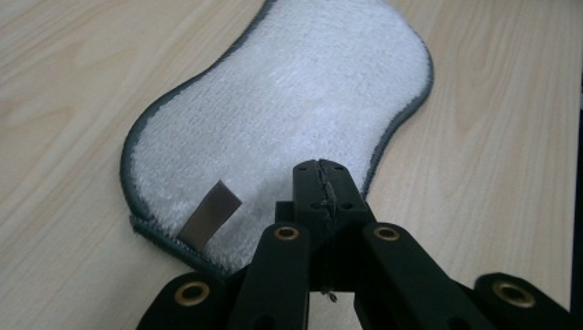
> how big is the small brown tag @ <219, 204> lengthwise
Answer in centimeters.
Around 2.6cm, longest side.
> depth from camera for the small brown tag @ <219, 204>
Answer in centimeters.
About 12.2cm.
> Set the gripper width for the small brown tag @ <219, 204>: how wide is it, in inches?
0.4in
